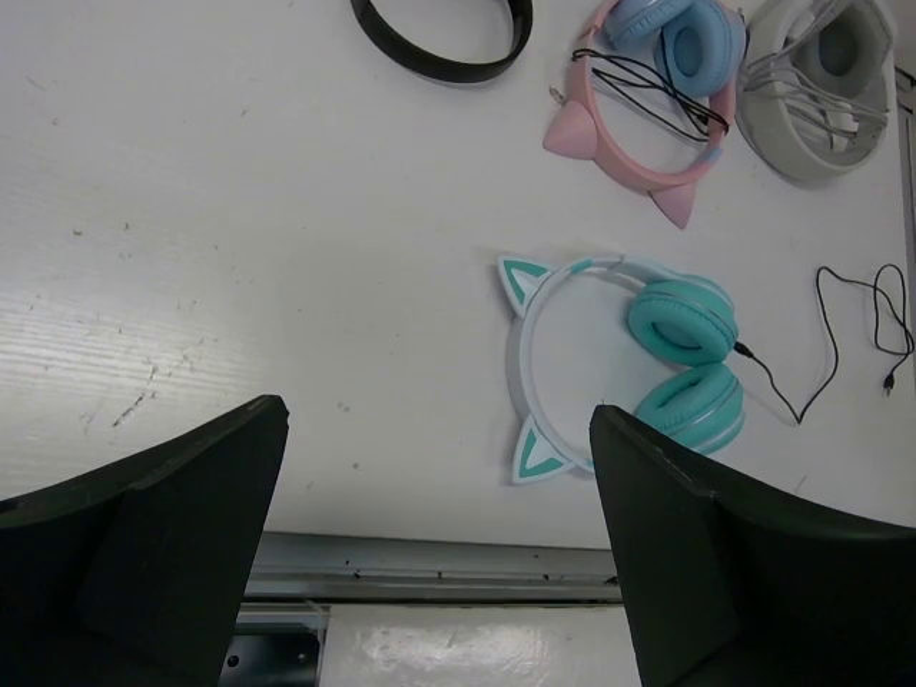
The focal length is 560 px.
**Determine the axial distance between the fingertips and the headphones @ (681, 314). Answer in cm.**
22 cm ahead.

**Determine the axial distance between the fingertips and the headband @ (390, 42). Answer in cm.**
37 cm ahead.

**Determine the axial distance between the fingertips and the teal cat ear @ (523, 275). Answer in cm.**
24 cm ahead.

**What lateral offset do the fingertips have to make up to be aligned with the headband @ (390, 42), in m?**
0.05 m left or so.

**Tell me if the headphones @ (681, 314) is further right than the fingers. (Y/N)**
Y

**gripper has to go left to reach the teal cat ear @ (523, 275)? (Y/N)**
N

